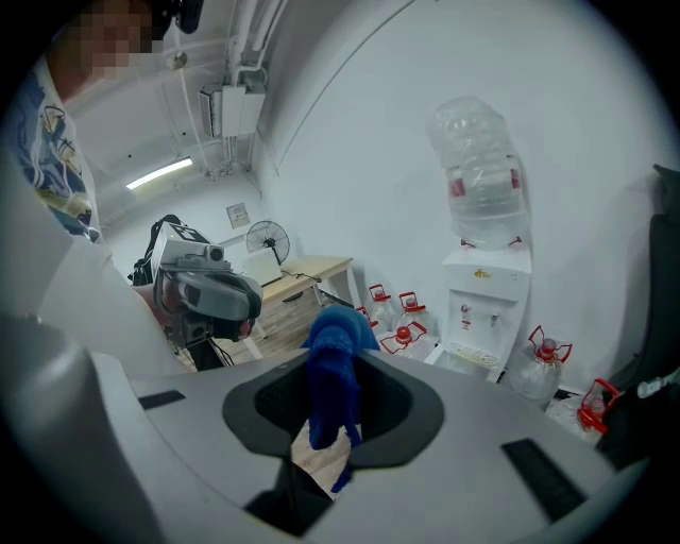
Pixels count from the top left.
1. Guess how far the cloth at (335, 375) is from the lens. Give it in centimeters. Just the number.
7.7
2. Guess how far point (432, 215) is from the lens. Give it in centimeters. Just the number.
76.2
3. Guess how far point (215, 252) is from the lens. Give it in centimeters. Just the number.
19.6
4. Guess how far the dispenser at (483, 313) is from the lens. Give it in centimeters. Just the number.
46.6
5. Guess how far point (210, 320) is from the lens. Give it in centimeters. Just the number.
17.3
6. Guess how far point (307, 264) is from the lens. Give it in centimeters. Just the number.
154.9
